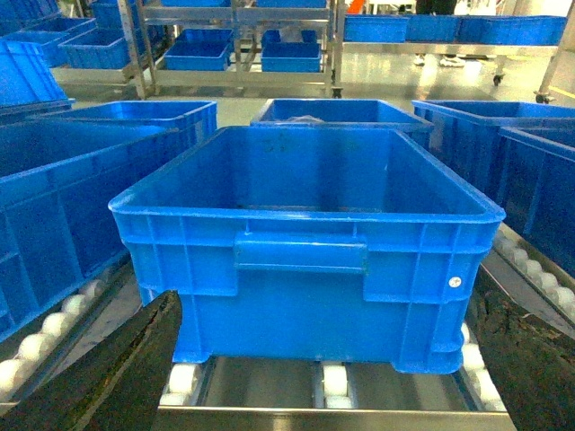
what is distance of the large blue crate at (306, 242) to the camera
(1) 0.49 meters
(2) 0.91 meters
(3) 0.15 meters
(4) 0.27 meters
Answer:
(4) 0.27 meters
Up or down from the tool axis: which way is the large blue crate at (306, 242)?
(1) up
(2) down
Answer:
(2) down
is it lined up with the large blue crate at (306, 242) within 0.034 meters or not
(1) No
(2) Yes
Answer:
(1) No
